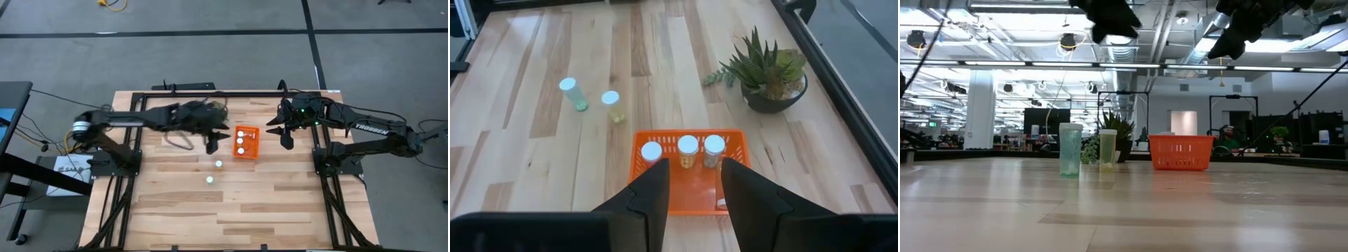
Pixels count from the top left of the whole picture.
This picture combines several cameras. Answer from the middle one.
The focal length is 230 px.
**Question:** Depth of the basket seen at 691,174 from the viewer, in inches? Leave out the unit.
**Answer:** 13.3

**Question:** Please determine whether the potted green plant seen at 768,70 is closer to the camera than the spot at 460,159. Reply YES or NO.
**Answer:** YES.

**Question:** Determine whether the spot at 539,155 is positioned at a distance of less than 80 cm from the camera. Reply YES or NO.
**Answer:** YES.

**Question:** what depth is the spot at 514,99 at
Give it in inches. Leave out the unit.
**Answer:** 16.9

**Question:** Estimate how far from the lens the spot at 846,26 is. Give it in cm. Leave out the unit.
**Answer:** 187.1

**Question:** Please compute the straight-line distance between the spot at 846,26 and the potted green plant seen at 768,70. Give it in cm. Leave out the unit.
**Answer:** 217.2

